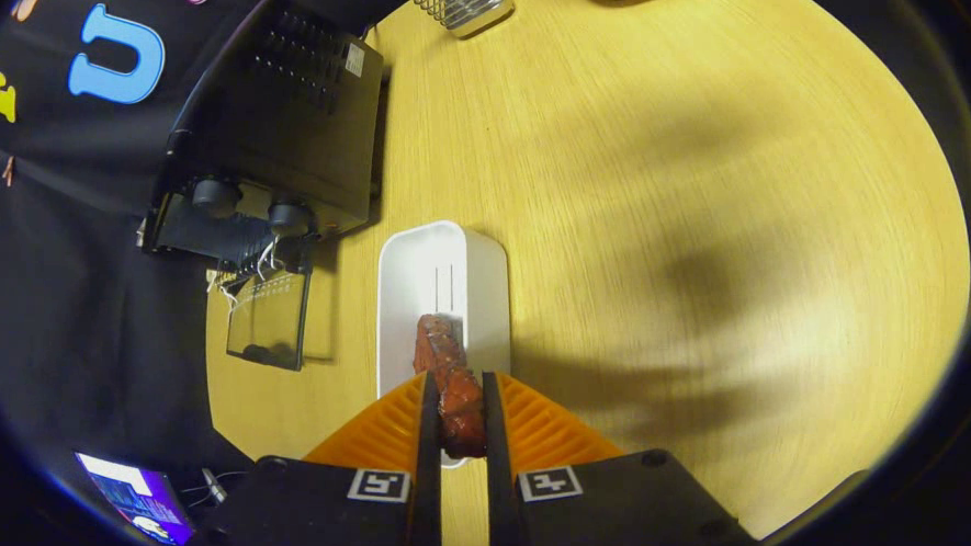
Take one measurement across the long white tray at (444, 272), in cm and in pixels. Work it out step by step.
Physical size ≈ 8.2 cm
Edges: (376, 310), (508, 304)
Apparent size = √((508 - 376)² + (310 - 304)²) = 132 px
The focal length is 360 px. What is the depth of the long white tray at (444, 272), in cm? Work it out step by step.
Depth = focal length · physical size / apparent size = 360 · 8.2 / 132 = 22.4 cm
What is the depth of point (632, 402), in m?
0.146
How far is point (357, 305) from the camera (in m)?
0.314
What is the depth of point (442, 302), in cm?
23.3
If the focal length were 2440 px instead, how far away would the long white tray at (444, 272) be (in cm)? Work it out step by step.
Depth = focal length · physical size / apparent size = 2440 · 8.2 / 132 = 151.6 cm
